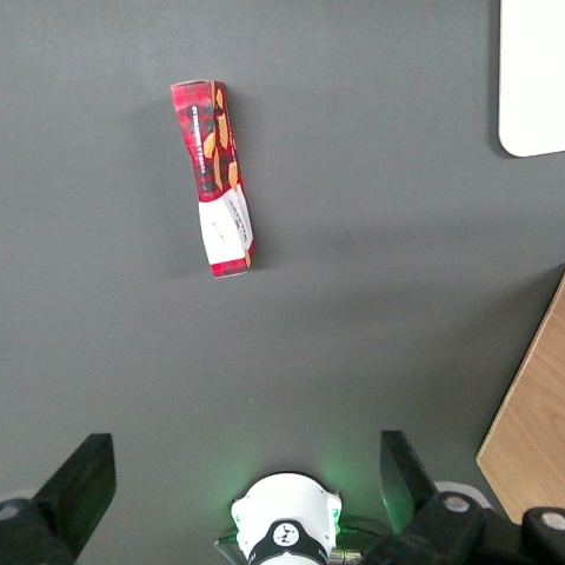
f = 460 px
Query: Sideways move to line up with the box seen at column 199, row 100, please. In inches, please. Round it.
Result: left 3 inches
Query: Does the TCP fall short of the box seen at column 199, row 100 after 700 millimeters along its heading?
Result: nope
